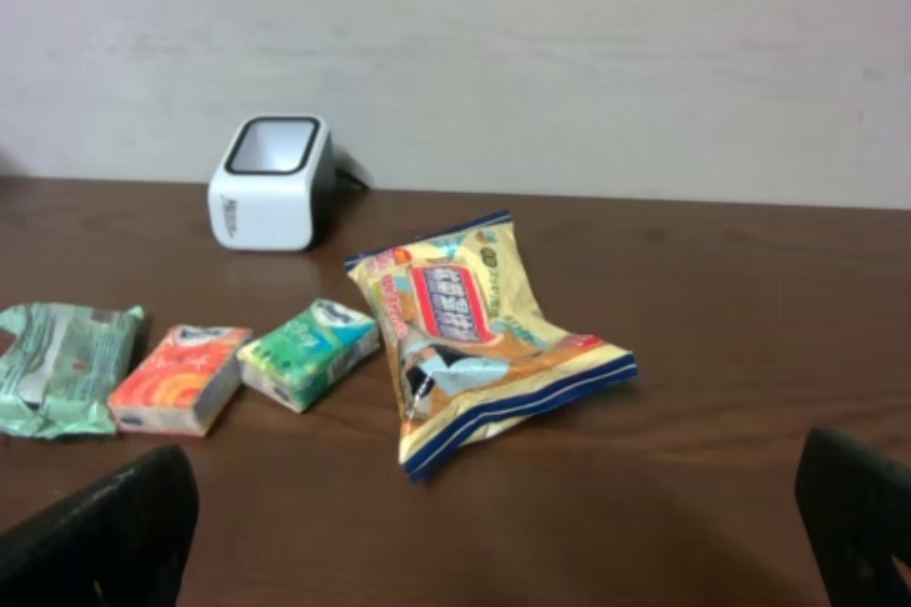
Tell me which way, left or right, the TCP should go for the small green packet at (x=40, y=397).
left
Right or left: which way to slide the gripper toward the orange box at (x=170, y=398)?
left
How far must the end effector move forward until its tips are level with the yellow chip bag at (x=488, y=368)? A rough figure will do. Say it as you would aloud.
eighteen centimetres
